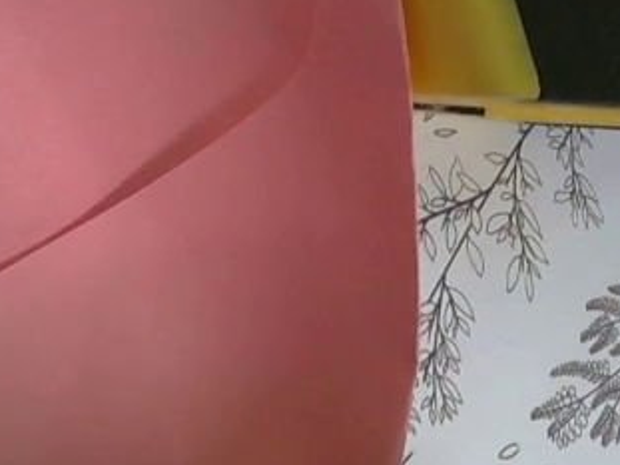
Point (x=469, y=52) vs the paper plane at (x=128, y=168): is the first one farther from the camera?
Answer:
no
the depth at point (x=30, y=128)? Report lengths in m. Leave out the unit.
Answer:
0.101
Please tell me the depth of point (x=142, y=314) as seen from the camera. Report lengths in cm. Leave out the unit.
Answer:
10.2
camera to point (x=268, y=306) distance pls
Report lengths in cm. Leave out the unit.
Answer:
10.8
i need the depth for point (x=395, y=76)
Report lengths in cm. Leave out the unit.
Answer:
9.1
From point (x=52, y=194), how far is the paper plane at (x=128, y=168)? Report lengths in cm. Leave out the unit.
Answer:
1.1
